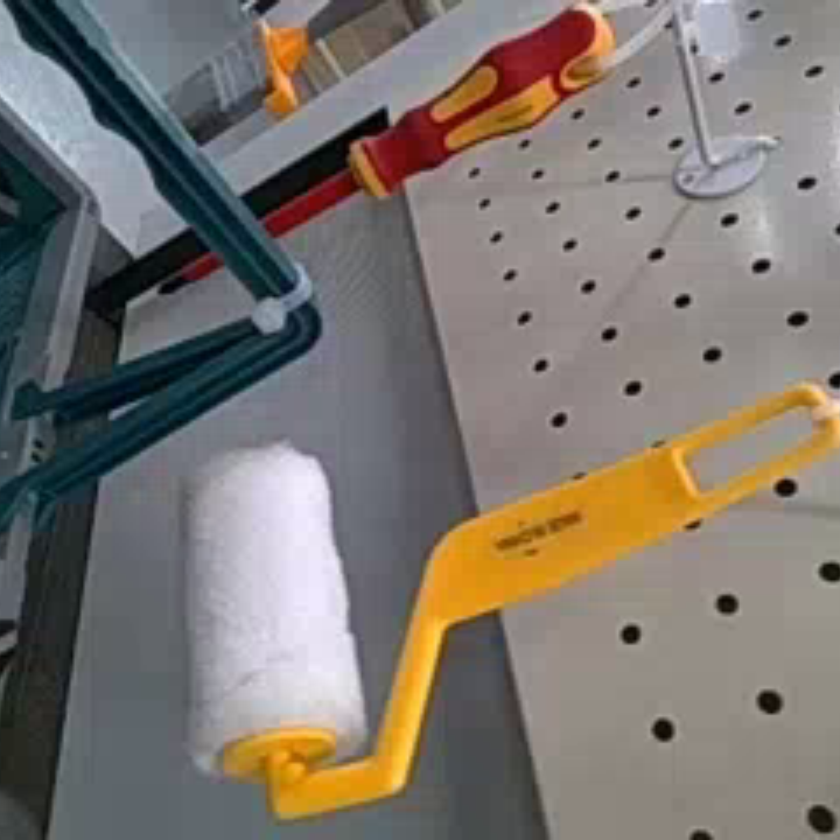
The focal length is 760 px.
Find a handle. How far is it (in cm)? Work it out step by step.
Pixel: (544, 64)
Edge pixels: (469, 76), (500, 135)
Span in pixels = sqrt((500 - 469)^2 + (135 - 76)^2) = 67 px
Physical span ≈ 2.5 cm
Depth = focal length * physical span / span in pixels = 760 * 2.5 / 67 = 28.4 cm
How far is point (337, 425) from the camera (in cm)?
40.2
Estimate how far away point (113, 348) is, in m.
0.573
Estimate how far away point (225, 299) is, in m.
0.531
